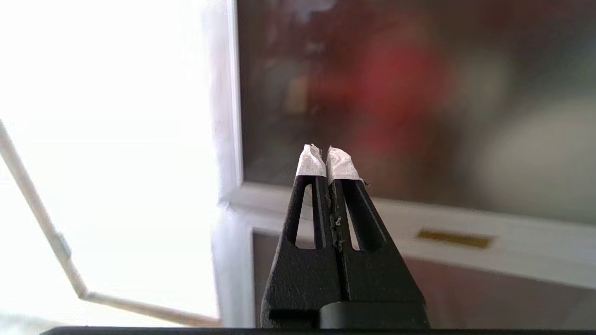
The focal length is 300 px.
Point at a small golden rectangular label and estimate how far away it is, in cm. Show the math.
Position in the image: (477, 241)
Opposite edges: (418, 234), (491, 243)
Size in pixels = sqrt((491 - 418)^2 + (243 - 234)^2) = 74 px
True size ≈ 8.6 cm
Depth = focal length * true size / size in pixels = 300 * 8.6 / 74 = 34.9 cm
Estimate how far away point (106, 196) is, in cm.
77.7
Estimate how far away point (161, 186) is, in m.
0.720
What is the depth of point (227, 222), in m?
0.423
